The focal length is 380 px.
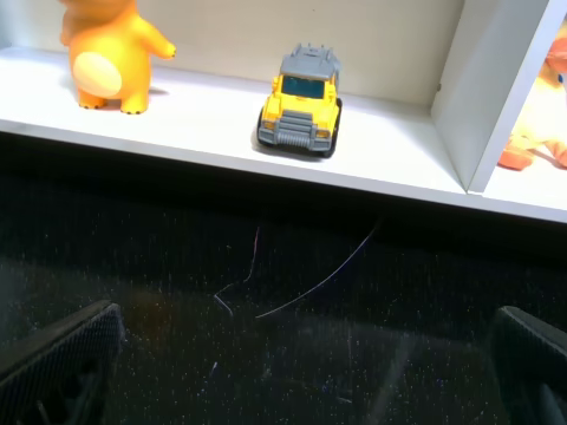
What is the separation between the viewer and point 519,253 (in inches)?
15.03

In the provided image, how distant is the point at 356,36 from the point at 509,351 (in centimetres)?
39.5

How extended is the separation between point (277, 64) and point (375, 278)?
0.878ft

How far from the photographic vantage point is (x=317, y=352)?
0.880 feet

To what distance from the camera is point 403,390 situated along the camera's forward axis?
251 mm

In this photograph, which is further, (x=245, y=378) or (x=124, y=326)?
(x=124, y=326)

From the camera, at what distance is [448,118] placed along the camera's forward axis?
36.2 centimetres

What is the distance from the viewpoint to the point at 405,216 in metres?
0.415

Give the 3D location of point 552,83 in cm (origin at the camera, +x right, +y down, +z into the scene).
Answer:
(22.6, -10.9, 32.0)

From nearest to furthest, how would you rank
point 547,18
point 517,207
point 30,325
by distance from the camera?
point 547,18
point 30,325
point 517,207

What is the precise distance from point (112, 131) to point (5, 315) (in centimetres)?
15.7

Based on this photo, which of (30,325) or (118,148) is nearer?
(30,325)

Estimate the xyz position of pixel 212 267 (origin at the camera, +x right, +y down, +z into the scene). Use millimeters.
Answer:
(-61, 47, 326)

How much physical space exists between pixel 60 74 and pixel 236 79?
19.1 centimetres

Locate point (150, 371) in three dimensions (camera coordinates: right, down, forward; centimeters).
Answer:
(-8.5, 10.2, 24.4)

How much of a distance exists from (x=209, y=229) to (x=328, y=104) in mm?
164

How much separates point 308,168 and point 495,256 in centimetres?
21.8

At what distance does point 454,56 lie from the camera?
0.375 metres

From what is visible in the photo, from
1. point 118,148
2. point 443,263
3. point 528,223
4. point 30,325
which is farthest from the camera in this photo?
point 528,223

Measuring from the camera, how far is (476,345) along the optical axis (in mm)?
286

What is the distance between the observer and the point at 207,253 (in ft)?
1.118

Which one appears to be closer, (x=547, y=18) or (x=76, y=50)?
(x=547, y=18)

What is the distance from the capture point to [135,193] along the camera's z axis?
1.327 feet
